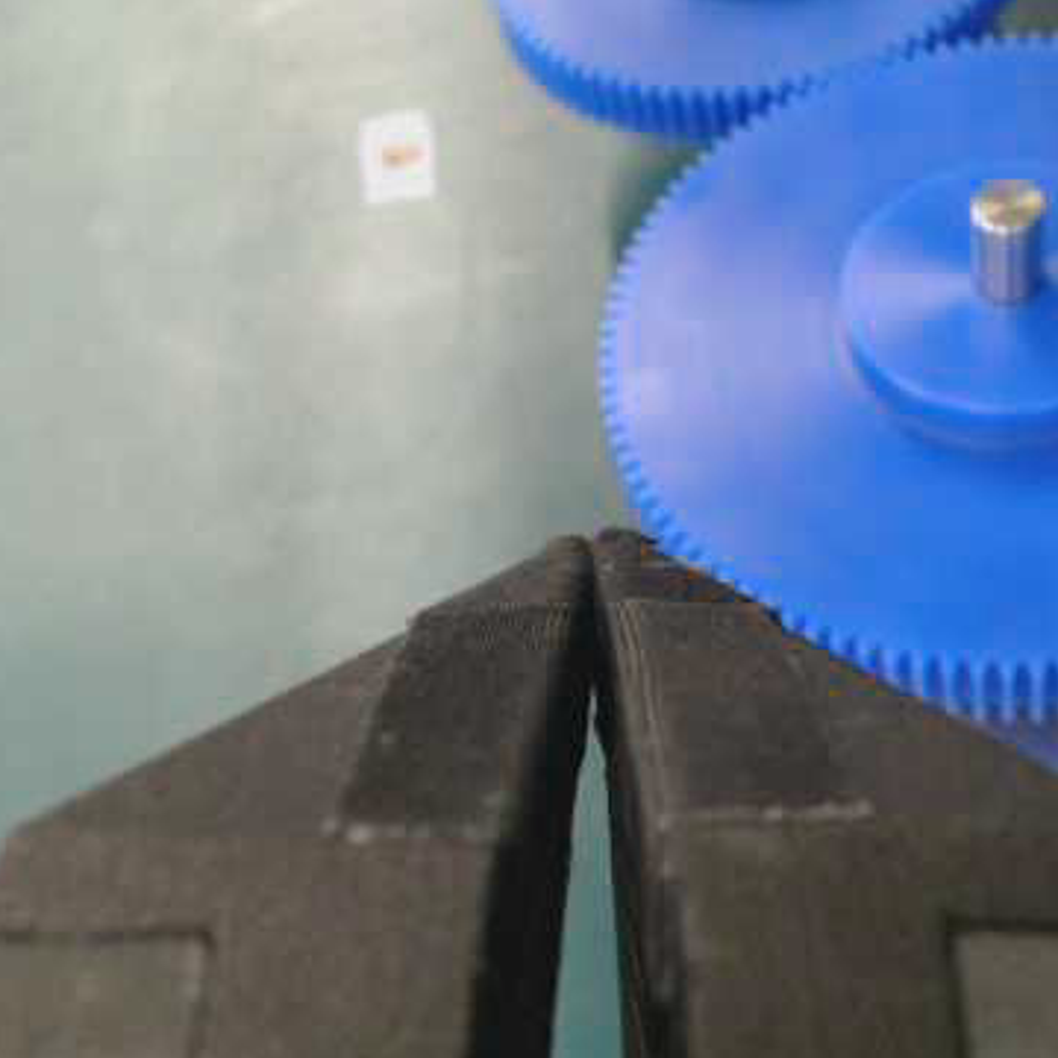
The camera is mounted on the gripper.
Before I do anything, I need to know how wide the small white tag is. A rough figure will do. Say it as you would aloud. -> eighteen millimetres
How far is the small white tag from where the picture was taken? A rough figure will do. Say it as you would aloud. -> four hundred seventy-two millimetres
